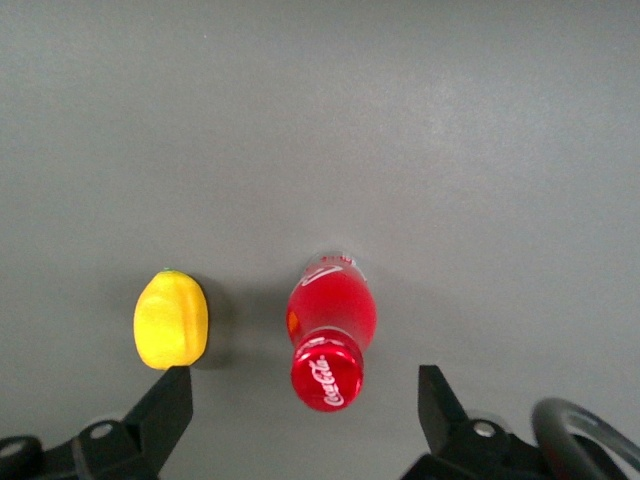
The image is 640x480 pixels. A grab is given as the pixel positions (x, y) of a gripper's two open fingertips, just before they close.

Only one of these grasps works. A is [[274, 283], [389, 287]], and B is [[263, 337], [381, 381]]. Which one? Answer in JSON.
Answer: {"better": "B", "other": "slips"}

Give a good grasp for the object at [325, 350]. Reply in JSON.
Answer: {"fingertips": [[272, 344], [385, 349]]}

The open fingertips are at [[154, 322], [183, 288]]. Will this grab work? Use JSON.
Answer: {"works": false, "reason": "too_narrow"}

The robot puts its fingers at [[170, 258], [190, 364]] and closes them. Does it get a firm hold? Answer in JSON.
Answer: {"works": true}

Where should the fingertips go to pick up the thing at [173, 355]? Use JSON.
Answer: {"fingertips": [[174, 367], [179, 259]]}

